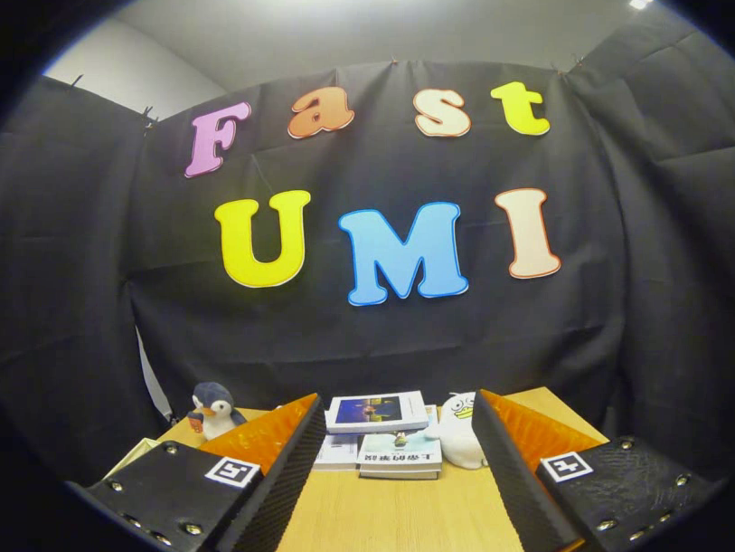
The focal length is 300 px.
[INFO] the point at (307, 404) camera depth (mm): 133
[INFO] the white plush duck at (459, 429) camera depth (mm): 483
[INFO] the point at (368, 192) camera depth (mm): 878
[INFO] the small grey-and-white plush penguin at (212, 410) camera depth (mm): 552
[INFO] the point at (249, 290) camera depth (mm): 918
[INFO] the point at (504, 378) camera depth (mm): 817
